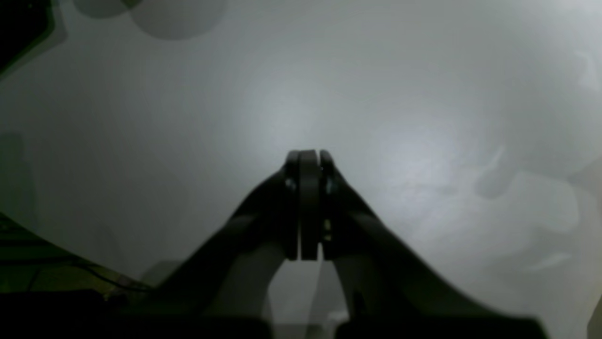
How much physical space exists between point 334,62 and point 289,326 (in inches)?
9.31

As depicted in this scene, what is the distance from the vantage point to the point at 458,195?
0.689 feet

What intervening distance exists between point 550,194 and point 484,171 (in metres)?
0.05

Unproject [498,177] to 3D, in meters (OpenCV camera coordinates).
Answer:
(0.159, 0.004, 0.211)

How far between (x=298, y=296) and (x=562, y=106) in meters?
0.28

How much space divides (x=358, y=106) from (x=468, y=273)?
0.537ft

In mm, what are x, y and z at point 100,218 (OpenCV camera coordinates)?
(-188, 42, 233)

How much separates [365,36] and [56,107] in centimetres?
32.1

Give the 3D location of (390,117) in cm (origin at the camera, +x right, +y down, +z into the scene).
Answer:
(7.6, -4.9, 23.1)

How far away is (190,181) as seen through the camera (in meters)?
0.23

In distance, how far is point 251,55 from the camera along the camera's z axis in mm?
253

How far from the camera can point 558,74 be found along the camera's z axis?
0.733ft

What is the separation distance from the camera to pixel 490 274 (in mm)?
195

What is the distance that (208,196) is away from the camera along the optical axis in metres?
0.23

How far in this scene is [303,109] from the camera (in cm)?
23.9

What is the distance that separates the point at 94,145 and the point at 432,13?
1.156 feet

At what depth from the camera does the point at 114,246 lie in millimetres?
228

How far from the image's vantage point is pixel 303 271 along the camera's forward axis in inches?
8.26
